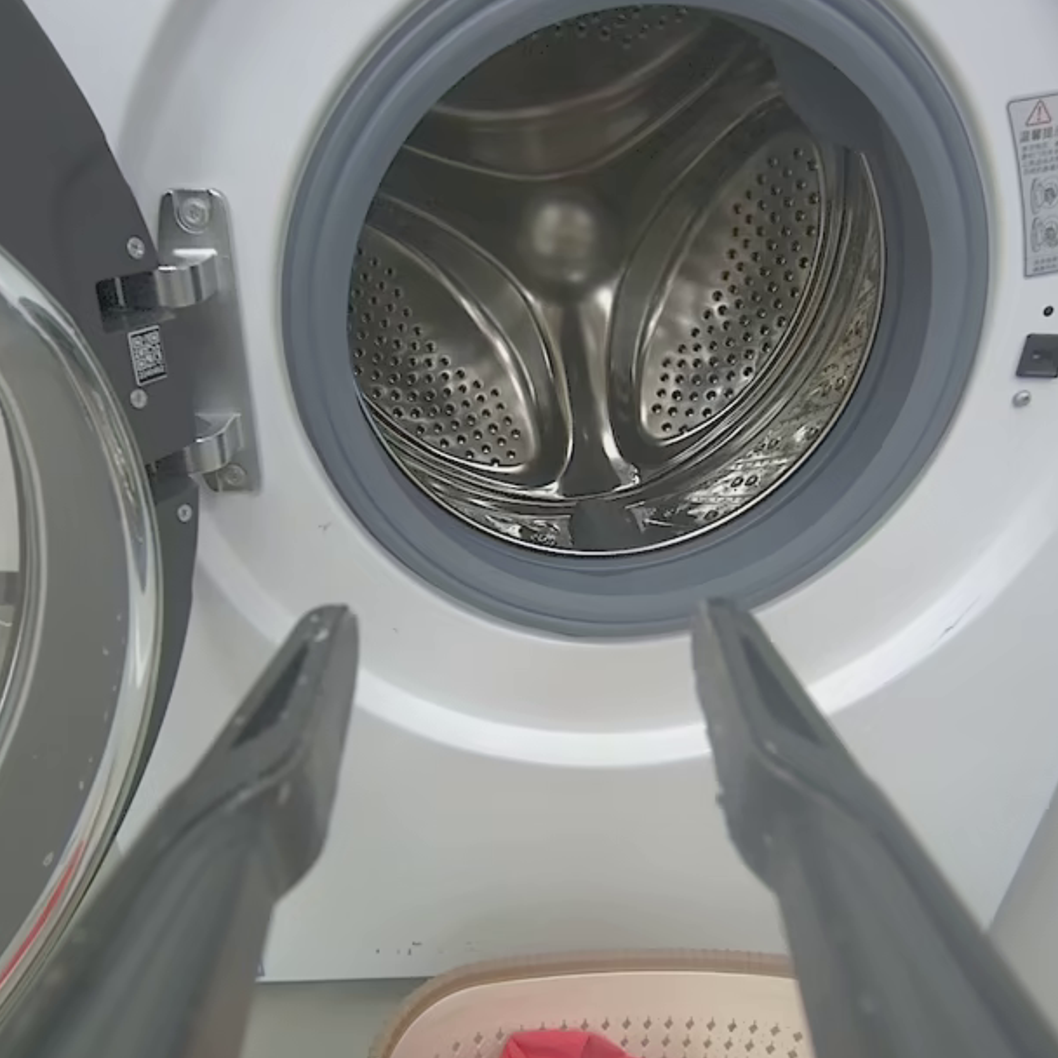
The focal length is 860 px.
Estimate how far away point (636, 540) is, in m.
0.525
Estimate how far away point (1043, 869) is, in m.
0.768
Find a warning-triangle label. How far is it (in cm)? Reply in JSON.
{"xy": [1044, 185], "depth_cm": 39.1}
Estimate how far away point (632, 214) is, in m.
0.752
